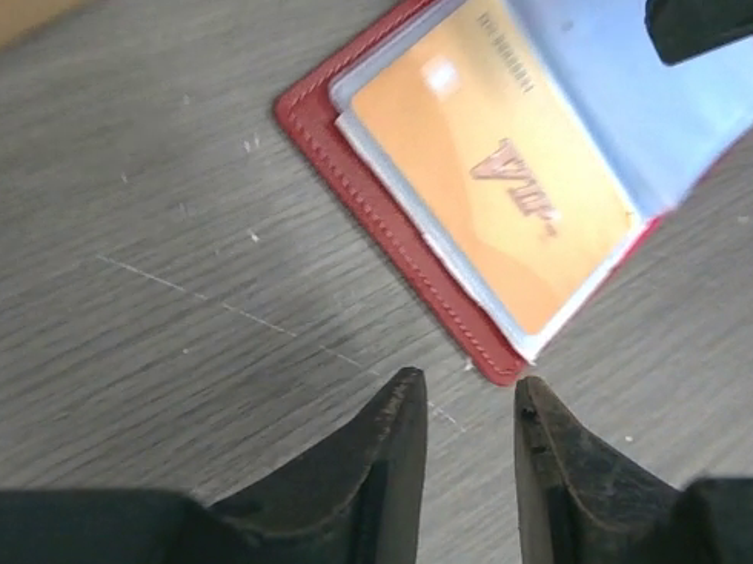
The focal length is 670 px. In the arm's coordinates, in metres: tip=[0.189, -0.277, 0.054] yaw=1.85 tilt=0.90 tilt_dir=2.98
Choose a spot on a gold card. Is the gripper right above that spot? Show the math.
Gold card: pixel (466, 116)
Spot straight below the gripper: (392, 355)
Offset right in the picture ≈ 0.018 m
Offset up in the picture ≈ 0.067 m
Picture right, in the arm's axes = (cos(yaw), sin(yaw)) = (cos(1.85), sin(1.85)) = (-0.276, 0.961)
Picture up, in the arm's axes = (-sin(yaw), cos(yaw)) = (-0.961, -0.276)
Move = offset right × picture right + offset up × picture up = 0.018 × (-0.276, 0.961) + 0.067 × (-0.961, -0.276) = (-0.069, -0.001) m
New position = tip + move = (0.189, -0.277) + (-0.069, -0.001) = (0.120, -0.278) m
Length of the move = √((-0.069)² + (-0.001)²) = 0.069 m
Lined up (within 0.02 m)? 0.069 ≥ 0.02, so no
